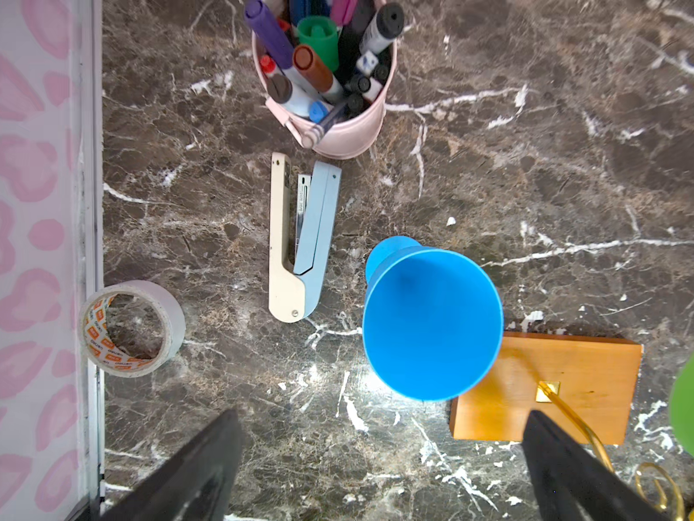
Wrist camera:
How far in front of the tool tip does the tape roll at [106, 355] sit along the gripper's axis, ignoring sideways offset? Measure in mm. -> 166 mm from the fingertips.
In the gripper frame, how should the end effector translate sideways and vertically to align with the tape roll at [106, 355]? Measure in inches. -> You'd move 11.3 in left and 5.2 in down.
